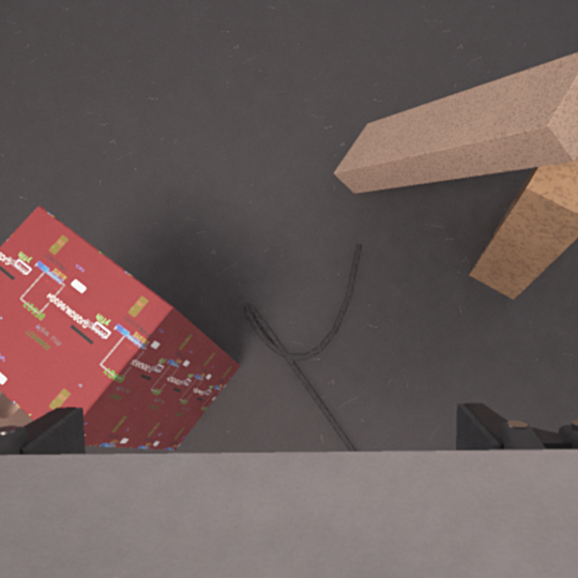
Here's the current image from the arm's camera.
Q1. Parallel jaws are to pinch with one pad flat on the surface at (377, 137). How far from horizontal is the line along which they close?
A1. roughly 38°

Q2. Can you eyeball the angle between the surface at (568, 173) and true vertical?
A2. roughly 90°

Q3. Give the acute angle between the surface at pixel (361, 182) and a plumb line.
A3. roughly 0°

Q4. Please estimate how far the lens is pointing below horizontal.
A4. roughly 72°

